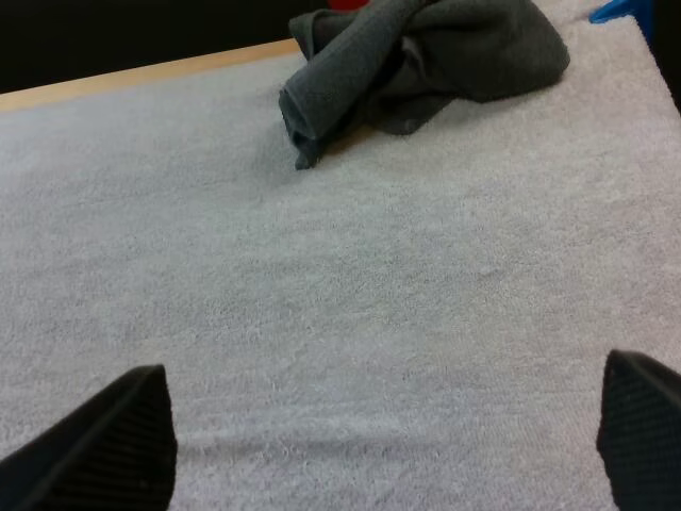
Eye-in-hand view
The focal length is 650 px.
the depth at the point at x=537, y=127?
approx. 50.2 centimetres

how far is it the point at x=123, y=186 to the point at x=118, y=199
approx. 1.7 centimetres

Checking: how far is the point at x=528, y=350 from my camera right now?
approx. 36.7 centimetres

50 centimetres: is the point at x=421, y=347 farther than that from the camera?
no

i need the depth for the point at x=275, y=437
approx. 36.6 centimetres

Say which is nearer to the lens: the point at x=123, y=186 or the point at x=351, y=188.
the point at x=351, y=188

At what distance from the camera does the point at x=118, y=199 appear?
approx. 56.8 centimetres

